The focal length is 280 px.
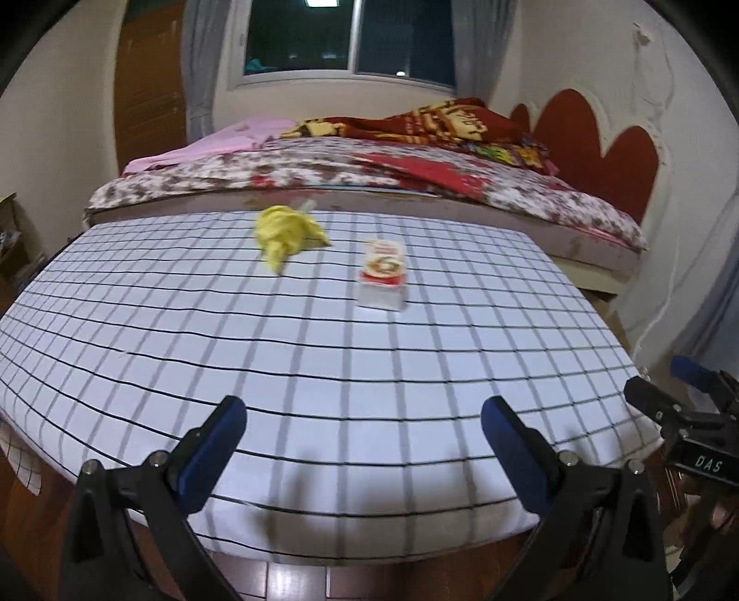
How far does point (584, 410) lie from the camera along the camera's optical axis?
0.207m

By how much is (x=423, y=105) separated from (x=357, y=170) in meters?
1.580

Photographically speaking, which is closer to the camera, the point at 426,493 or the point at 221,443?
the point at 221,443

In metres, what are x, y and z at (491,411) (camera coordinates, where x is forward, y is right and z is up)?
(0.098, 0.051, -0.038)

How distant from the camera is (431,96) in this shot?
4.933 feet

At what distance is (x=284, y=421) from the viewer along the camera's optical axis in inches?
7.88

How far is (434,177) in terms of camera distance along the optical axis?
0.572m

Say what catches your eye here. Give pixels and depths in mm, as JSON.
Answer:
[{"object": "white grid cloth", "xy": [324, 370], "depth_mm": 242}, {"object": "crumpled yellow wrapper", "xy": [287, 235], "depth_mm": 367}, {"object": "bed", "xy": [416, 185], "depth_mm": 573}]

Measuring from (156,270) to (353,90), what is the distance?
186.4cm

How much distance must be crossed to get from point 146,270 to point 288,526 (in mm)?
405

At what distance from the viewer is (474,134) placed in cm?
111.3

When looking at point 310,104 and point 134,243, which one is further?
point 310,104

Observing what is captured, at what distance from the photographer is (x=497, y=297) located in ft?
1.137

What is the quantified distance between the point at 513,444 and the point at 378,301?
0.237 meters

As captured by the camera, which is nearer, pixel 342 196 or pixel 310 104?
pixel 342 196

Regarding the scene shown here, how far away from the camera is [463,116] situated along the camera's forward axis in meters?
1.164

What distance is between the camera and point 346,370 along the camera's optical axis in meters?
0.244

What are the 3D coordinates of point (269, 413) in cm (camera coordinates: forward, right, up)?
(20.3, -7.1, -7.7)
